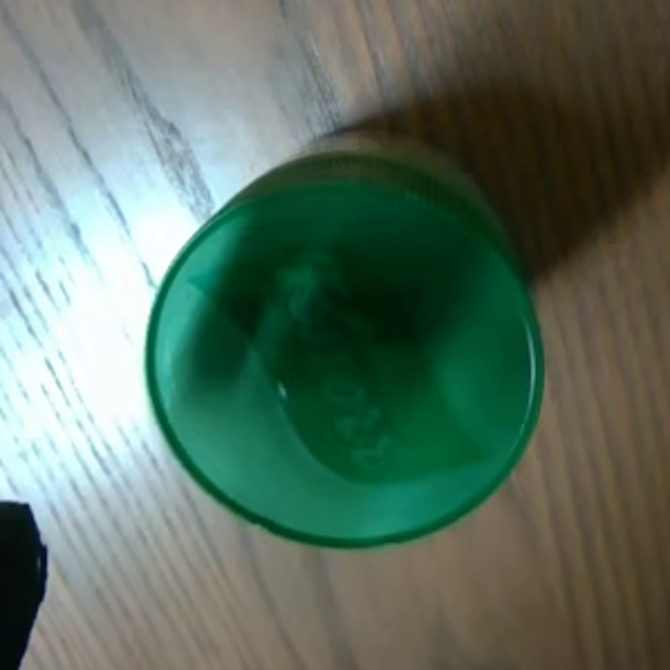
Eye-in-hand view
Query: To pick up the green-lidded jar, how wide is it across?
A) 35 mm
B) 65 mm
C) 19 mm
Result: B
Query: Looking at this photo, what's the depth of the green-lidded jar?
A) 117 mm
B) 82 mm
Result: A
